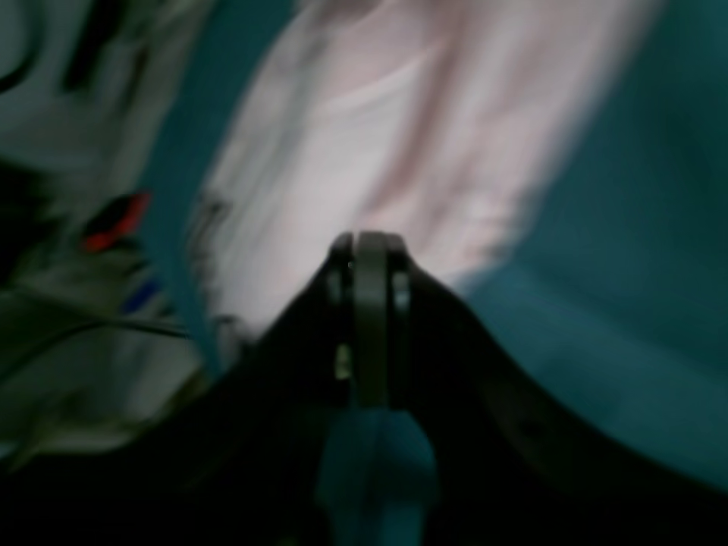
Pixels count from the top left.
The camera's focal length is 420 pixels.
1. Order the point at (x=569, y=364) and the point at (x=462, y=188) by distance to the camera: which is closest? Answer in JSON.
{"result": "point at (x=569, y=364)"}
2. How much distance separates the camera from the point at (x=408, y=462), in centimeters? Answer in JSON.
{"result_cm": 16.8}
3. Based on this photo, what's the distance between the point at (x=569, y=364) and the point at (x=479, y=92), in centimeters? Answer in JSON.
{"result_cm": 12.1}
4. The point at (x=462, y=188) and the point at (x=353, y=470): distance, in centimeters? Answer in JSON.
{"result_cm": 13.2}
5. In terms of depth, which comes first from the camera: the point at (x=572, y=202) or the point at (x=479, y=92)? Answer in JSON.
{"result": "point at (x=572, y=202)"}
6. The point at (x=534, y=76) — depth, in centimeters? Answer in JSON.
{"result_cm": 16.7}
